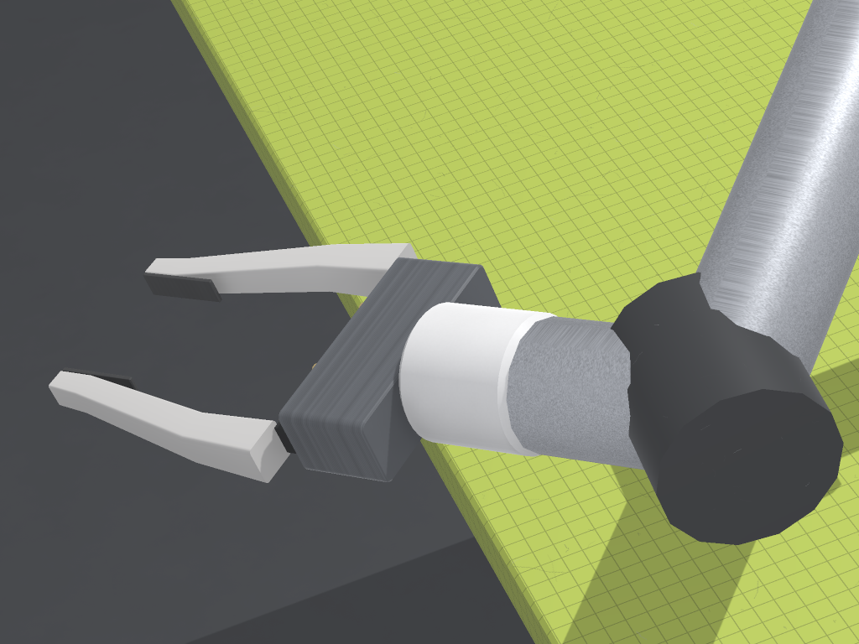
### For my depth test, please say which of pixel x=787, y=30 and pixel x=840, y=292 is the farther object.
pixel x=787, y=30

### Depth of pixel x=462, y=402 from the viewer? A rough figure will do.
approx. 34 inches

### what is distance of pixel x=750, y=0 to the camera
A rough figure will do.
approx. 52 inches

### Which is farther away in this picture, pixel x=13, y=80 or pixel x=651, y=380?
pixel x=13, y=80

